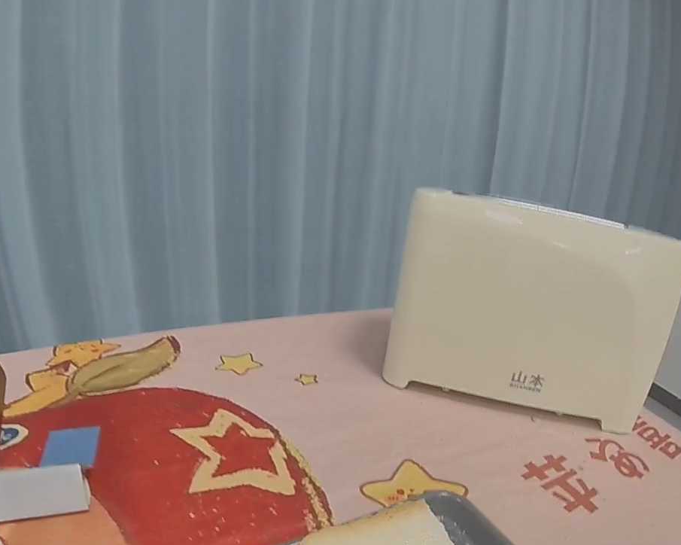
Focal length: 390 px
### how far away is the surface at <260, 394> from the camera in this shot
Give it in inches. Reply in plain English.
Its depth is about 11.5 in.

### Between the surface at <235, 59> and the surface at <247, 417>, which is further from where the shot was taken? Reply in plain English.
It would be the surface at <235, 59>.

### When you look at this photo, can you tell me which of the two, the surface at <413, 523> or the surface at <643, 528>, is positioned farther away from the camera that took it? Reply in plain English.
The surface at <643, 528>, I'd say.

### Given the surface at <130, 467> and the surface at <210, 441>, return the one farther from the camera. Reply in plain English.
The surface at <210, 441> lies farther out.

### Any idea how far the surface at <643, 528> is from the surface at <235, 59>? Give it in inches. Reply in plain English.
It's about 38.1 in.

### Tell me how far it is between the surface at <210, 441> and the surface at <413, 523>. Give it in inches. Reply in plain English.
Looks like 7.2 in.

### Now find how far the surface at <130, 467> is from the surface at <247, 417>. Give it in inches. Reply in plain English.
About 3.5 in.

